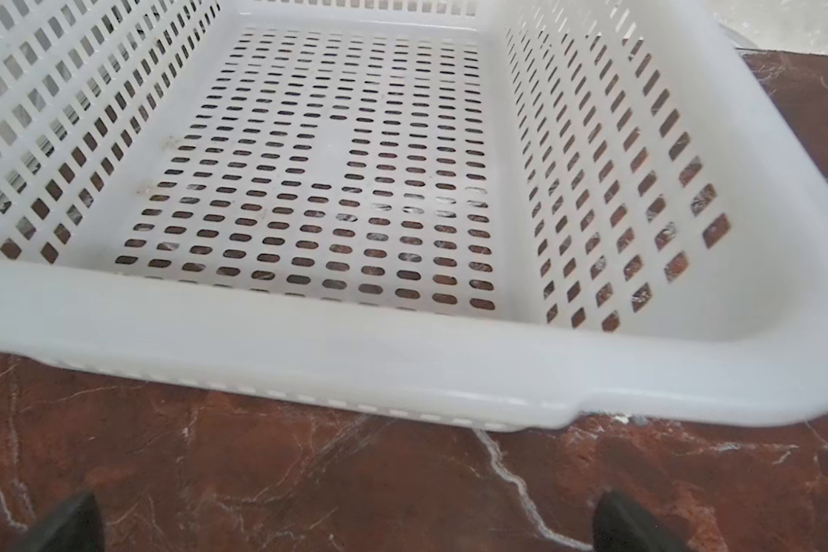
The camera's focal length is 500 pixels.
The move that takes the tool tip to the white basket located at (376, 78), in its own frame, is 23 mm to the right, 28 mm up and 268 mm forward.
